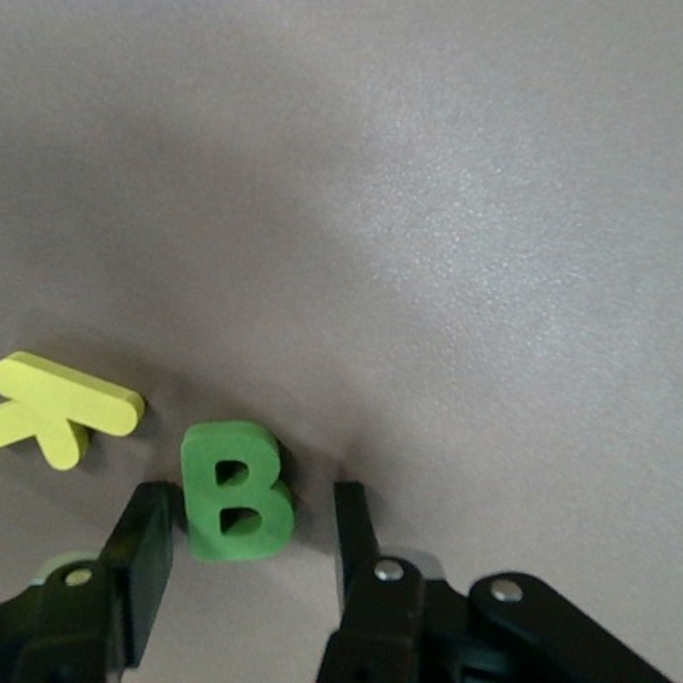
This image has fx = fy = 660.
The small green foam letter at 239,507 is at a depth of 15.6 cm.
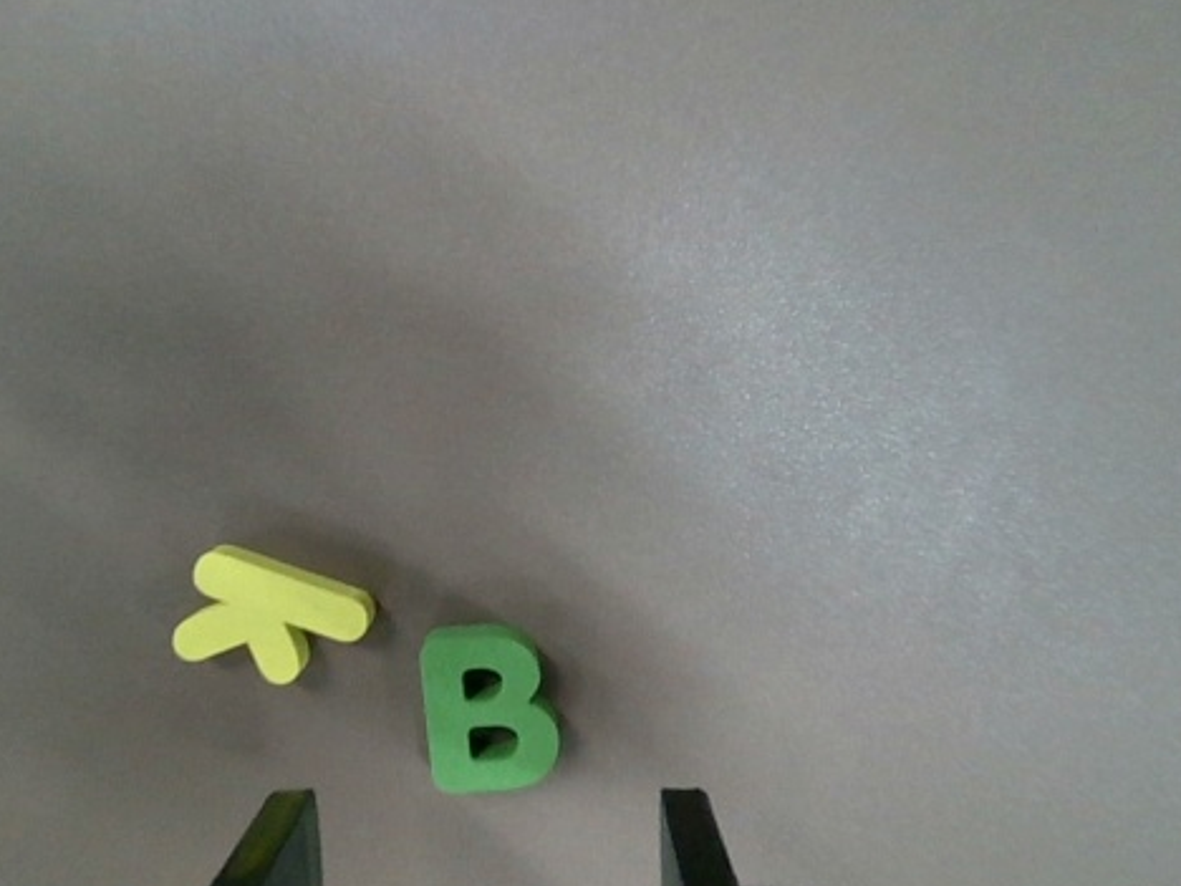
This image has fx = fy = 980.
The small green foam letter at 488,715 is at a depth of 18.4 cm.
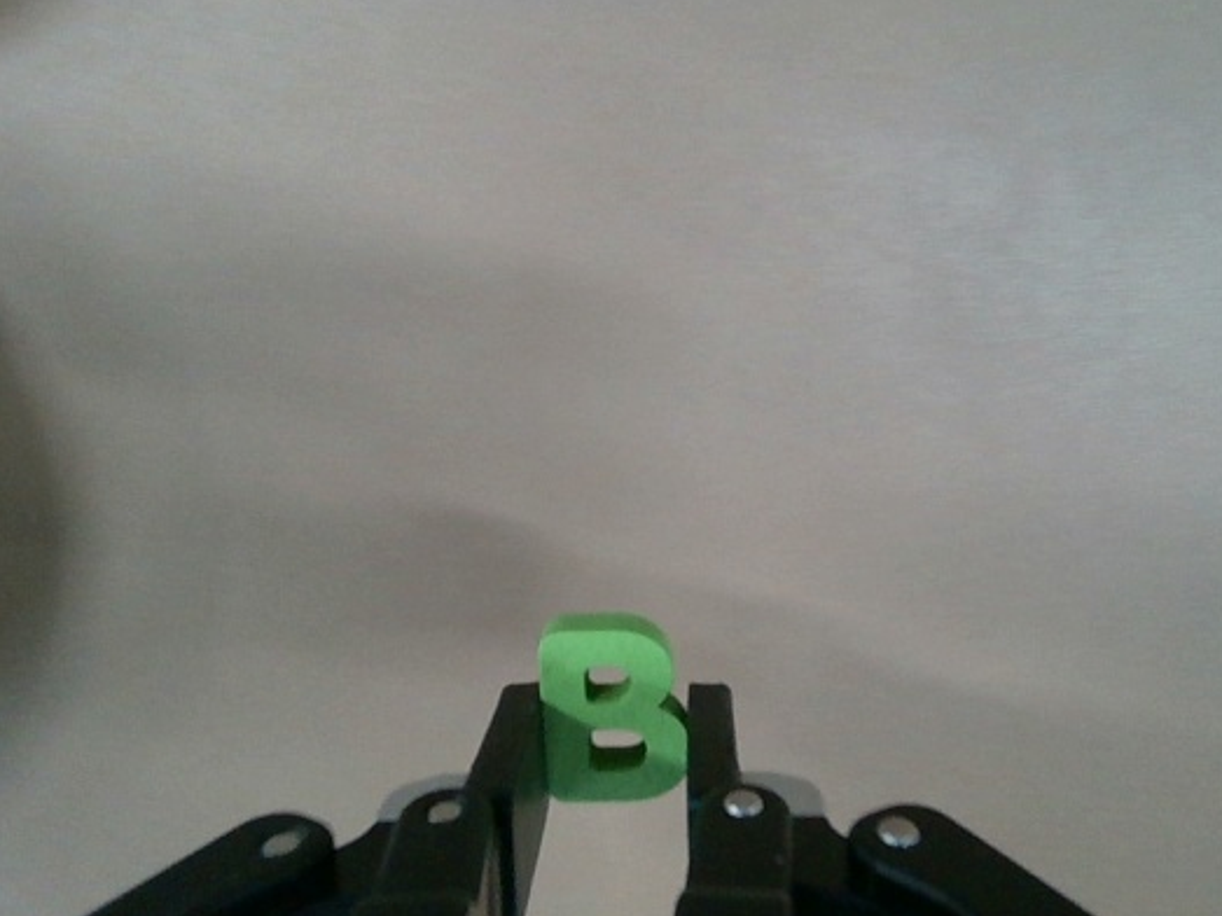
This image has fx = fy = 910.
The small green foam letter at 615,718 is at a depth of 14.7 cm.
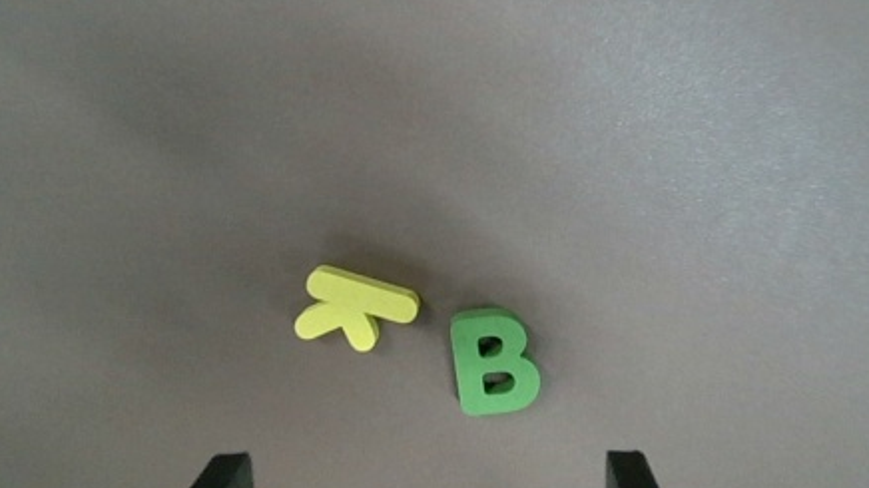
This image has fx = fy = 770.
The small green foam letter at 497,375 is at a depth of 23.6 cm.
